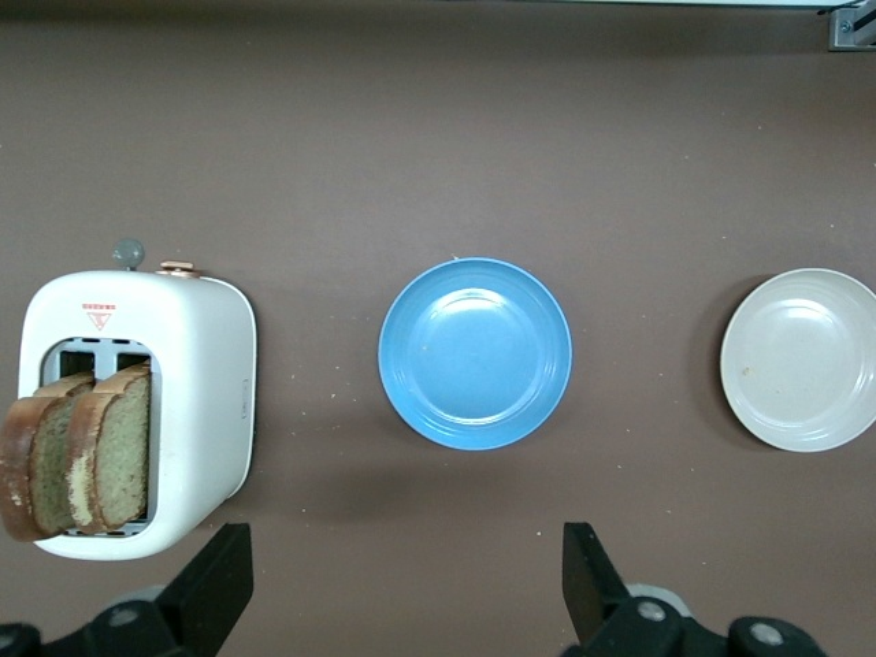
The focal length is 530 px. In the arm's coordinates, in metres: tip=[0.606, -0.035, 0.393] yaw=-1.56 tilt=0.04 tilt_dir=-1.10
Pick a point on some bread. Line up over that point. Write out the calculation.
Bread: pixel (34, 509)
Where the gripper would land: (420, 367)
Gap right in the picture ≈ -0.249 m
Gap up in the picture ≈ -0.057 m
Picture right, in the arm's axes = (cos(yaw), sin(yaw)) = (cos(-1.56), sin(-1.56)) = (0.011, -1.000)
Picture up, in the arm's axes = (-sin(yaw), cos(yaw)) = (1.000, 0.011)
Move = gap right * picture right + gap up * picture up = -0.249 * (0.011, -1.000) + (-0.057) * (1.000, 0.011) = (-0.060, 0.248) m
New position = tip + move = (0.606, -0.035) + (-0.060, 0.248) = (0.546, 0.213) m
Distance to move = sqrt((-0.060)^2 + 0.248^2) = 0.255 m
Already lined up (within 0.02 m)? 0.255 >= 0.02, so no
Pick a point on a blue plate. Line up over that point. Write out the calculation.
Blue plate: pixel (475, 341)
Where the gripper would land: (420, 367)
Gap right in the picture ≈ 0.059 m
Gap up in the picture ≈ 0.025 m
Picture right, in the arm's axes = (cos(yaw), sin(yaw)) = (cos(-1.56), sin(-1.56)) = (0.011, -1.000)
Picture up, in the arm's axes = (-sin(yaw), cos(yaw)) = (1.000, 0.011)
Move = gap right * picture right + gap up * picture up = 0.059 * (0.011, -1.000) + 0.025 * (1.000, 0.011) = (0.026, -0.059) m
New position = tip + move = (0.606, -0.035) + (0.026, -0.059) = (0.632, -0.094) m
Distance to move = sqrt(0.026^2 + (-0.059)^2) = 0.064 m
Already lined up (within 0.02 m)? 0.064 >= 0.02, so no
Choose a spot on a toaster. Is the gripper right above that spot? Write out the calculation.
Toaster: pixel (99, 322)
Where the gripper would land: (420, 367)
Gap right in the picture ≈ -0.236 m
Gap up in the picture ≈ 0.061 m
Picture right, in the arm's axes = (cos(yaw), sin(yaw)) = (cos(-1.56), sin(-1.56)) = (0.011, -1.000)
Picture up, in the arm's axes = (-sin(yaw), cos(yaw)) = (1.000, 0.011)
Move = gap right * picture right + gap up * picture up = -0.236 * (0.011, -1.000) + 0.061 * (1.000, 0.011) = (0.058, 0.237) m
New position = tip + move = (0.606, -0.035) + (0.058, 0.237) = (0.664, 0.202) m
Distance to move = sqrt(0.058^2 + 0.237^2) = 0.244 m
Lined up (within 0.02 m)? 0.244 >= 0.02, so no
